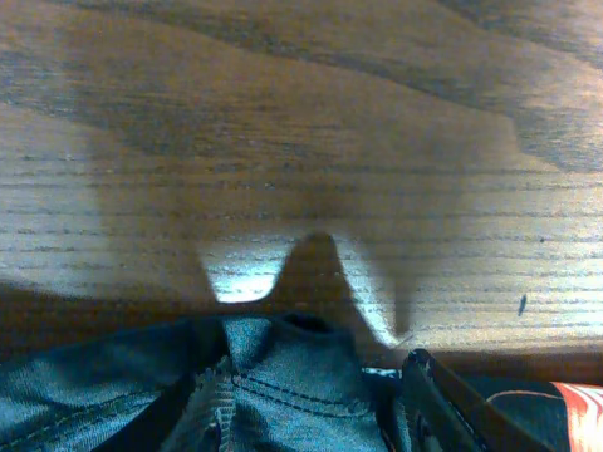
Range to the jersey located at (278, 403)? In inches, please. No need to be exact. Format: JSON
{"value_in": 4}

What depth would a depth sensor at the camera report for the spot at (520, 180)? In inches, please. No need to be exact. Format: JSON
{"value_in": 4}

Of the two, the spot at (136, 205) and the spot at (530, 335), which one is farther back? Format: JSON
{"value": "spot at (530, 335)"}

Estimate, in the real 3D scene, the distance from the jersey located at (278, 403) to the spot at (530, 335). In inches, please. No need to be exact. Format: JSON
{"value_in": 3}

What's the depth of the spot at (15, 60) in this frame? In inches, please. No need to be exact. Format: JSON
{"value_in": 3}

